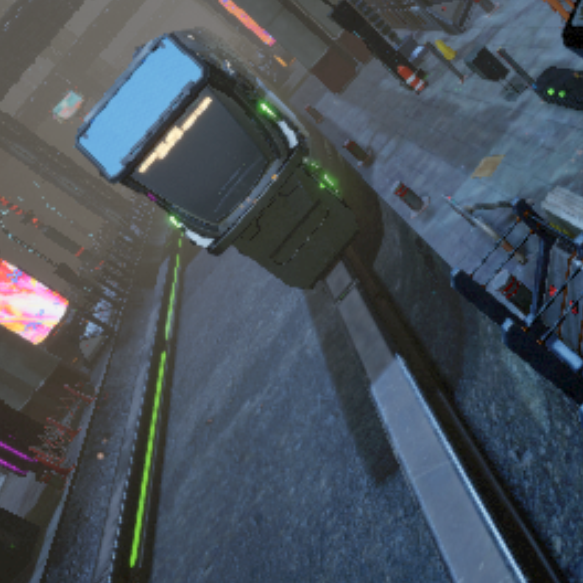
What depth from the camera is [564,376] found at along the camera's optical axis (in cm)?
524

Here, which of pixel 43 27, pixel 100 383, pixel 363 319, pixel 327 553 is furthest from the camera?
pixel 43 27

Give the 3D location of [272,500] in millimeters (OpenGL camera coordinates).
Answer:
(-180, -3224, -11962)

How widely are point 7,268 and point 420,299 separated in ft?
80.3

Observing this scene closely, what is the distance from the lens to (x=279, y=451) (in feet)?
42.0

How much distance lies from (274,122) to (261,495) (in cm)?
648

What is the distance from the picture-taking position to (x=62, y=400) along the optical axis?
21877mm

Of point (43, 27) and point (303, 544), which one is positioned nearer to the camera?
point (303, 544)

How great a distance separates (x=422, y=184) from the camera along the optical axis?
11608 mm

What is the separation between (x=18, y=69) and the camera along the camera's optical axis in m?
40.4

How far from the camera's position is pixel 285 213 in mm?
13220

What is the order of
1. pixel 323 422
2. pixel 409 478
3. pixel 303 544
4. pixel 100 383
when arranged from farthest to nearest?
1. pixel 100 383
2. pixel 323 422
3. pixel 303 544
4. pixel 409 478

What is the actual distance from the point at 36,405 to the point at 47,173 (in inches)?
857

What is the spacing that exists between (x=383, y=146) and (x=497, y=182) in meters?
5.57

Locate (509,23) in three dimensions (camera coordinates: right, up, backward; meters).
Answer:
(4.29, 5.31, -12.90)

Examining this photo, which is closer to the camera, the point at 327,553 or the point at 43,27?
the point at 327,553

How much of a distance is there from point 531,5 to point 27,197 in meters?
69.8

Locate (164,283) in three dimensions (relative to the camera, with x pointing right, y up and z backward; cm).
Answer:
(-444, 48, -2738)

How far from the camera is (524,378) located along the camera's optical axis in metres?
7.50

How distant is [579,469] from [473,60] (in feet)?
21.2

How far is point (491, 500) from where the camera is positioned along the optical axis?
7440mm

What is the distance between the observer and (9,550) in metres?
17.0

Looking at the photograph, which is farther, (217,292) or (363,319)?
(217,292)
